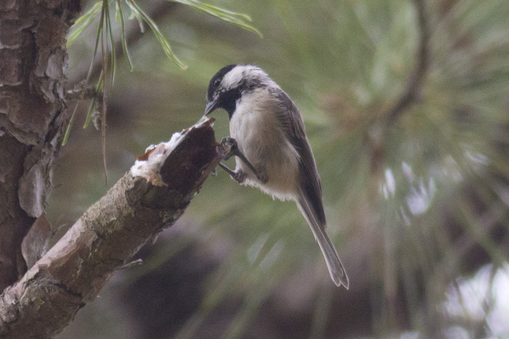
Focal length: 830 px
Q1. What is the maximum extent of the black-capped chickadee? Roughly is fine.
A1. around 0.12 meters

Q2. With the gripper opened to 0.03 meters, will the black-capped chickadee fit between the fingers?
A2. No

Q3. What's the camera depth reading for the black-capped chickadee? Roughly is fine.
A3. Estimated at 0.41 meters.

